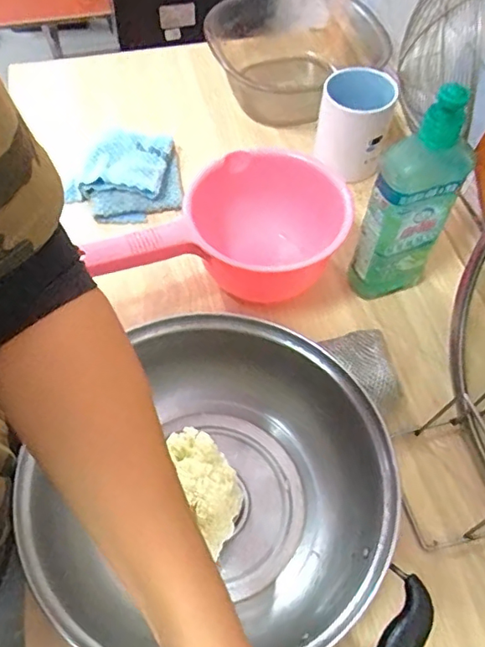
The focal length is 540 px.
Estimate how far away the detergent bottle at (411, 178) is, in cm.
49.7
